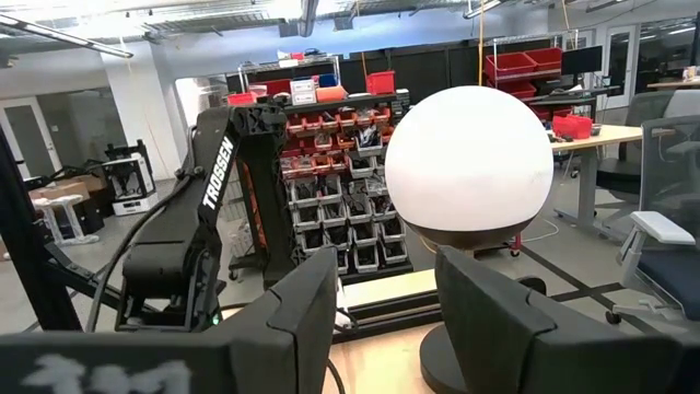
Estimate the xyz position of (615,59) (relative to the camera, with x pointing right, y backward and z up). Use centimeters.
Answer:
(349.4, -464.9, 185.5)

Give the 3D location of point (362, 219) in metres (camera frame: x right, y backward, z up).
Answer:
(0.068, -2.243, -0.125)

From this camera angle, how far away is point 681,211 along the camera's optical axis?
149.9 centimetres

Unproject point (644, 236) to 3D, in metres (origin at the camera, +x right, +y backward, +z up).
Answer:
(1.159, -1.387, -0.148)

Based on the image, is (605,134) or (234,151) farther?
(605,134)

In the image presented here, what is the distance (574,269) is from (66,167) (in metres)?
5.69

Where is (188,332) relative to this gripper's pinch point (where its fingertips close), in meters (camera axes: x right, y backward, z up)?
(-0.149, -0.189, -0.094)

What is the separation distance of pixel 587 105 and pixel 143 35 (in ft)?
17.98

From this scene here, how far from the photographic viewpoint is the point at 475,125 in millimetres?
380

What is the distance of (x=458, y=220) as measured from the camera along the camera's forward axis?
383 millimetres

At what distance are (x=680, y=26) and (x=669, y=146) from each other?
4545 mm

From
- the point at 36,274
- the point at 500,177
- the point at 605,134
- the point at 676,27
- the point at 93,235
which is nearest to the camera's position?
the point at 500,177

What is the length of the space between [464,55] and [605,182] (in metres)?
2.71

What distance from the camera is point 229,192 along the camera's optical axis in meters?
2.69

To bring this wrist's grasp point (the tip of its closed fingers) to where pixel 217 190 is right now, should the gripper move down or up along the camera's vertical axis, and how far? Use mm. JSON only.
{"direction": "up", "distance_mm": 28}

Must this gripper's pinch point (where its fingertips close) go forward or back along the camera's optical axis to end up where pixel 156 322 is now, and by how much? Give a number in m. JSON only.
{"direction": "forward", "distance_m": 0.201}

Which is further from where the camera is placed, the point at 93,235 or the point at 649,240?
the point at 93,235

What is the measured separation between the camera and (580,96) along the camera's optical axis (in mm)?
3491

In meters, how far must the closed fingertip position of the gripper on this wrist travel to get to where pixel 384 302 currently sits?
0.60

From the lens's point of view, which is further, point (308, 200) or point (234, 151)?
point (308, 200)

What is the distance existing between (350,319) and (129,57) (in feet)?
17.70

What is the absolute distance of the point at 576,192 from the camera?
343.4 centimetres

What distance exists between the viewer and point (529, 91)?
4.15 metres

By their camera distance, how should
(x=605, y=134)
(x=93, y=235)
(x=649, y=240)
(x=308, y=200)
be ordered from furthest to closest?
(x=93, y=235)
(x=605, y=134)
(x=308, y=200)
(x=649, y=240)

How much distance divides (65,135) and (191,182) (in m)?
5.79

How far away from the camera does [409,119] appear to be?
1.355ft

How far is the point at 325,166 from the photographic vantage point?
2.18 meters
